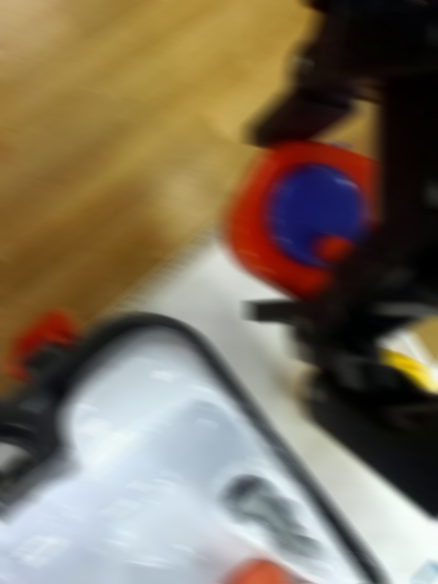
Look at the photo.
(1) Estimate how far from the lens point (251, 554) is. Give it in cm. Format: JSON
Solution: {"answer_cm": 24.3}
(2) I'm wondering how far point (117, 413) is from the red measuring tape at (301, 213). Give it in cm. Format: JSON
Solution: {"answer_cm": 10.6}
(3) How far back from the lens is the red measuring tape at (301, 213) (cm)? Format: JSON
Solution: {"answer_cm": 15.5}
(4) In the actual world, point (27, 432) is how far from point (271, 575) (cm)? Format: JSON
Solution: {"answer_cm": 15.1}
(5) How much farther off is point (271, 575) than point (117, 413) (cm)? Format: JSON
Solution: {"answer_cm": 5.9}
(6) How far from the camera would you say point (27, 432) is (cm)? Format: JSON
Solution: {"answer_cm": 19.3}
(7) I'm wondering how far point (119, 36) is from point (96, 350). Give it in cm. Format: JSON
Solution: {"answer_cm": 24.4}
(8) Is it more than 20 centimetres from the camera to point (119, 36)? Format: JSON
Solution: {"answer": true}
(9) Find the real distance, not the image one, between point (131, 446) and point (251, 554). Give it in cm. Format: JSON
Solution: {"answer_cm": 11.5}
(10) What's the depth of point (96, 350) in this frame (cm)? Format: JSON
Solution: {"answer_cm": 19.7}
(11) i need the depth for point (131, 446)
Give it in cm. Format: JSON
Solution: {"answer_cm": 18.2}
